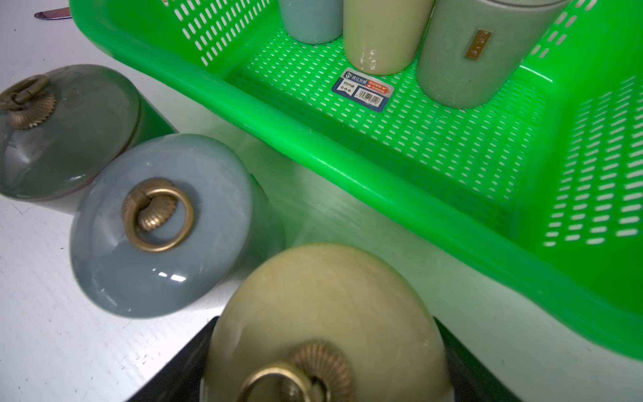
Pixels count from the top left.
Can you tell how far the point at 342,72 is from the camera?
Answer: ~23.5 cm
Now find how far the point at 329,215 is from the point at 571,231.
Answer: ~15.9 cm
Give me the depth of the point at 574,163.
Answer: ~16.8 cm
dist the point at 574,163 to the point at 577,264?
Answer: ~8.3 cm
